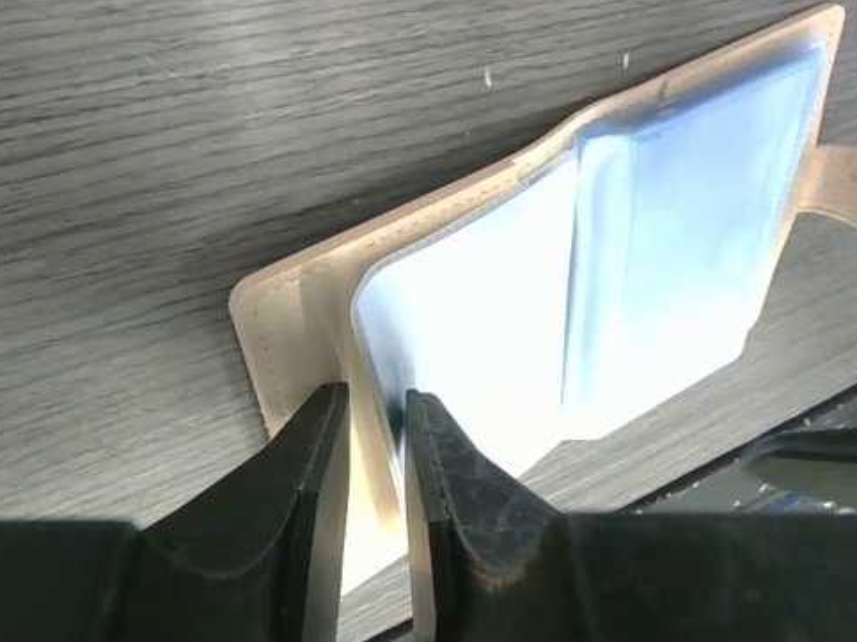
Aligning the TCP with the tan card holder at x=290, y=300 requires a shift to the left.
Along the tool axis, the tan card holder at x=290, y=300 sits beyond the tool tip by one centimetre.
